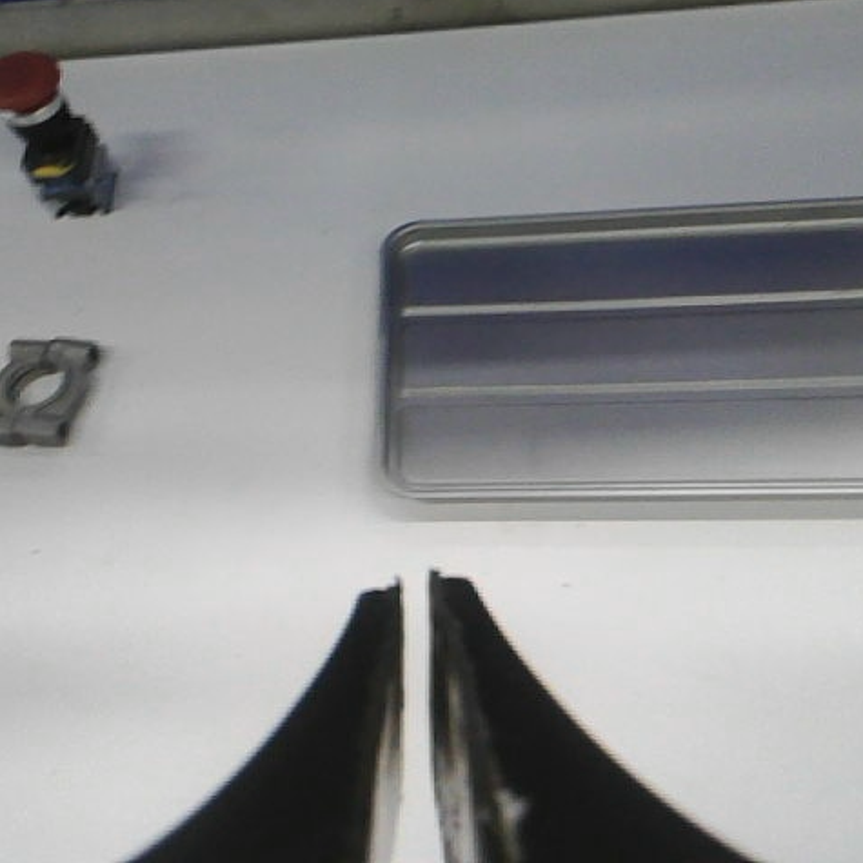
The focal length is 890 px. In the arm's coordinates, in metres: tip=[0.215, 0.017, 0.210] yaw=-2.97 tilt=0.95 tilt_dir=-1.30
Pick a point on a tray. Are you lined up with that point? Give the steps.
Tray: at (762, 349)
Going straight down, the gripper lands at: (512, 861)
Error right in the image ≈ 0.118 m
Error up in the image ≈ 0.187 m
Image right, in the arm's axes = (cos(yaw), sin(yaw)) = (cos(-2.97), sin(-2.97)) = (-0.985, -0.171)
Image up, in the arm's axes = (-sin(yaw), cos(yaw)) = (0.171, -0.985)
Move = error right * image right + error up * image up = 0.118 * (-0.985, -0.171) + 0.187 * (0.171, -0.985) = (-0.084, -0.204) m
Target = tip + move = (0.215, 0.017) + (-0.084, -0.204) = (0.131, -0.187) m
Distance to move = sqrt((-0.084)^2 + (-0.204)^2) = 0.221 m
Lined up (within 0.02 m)? 0.221 >= 0.02, so no
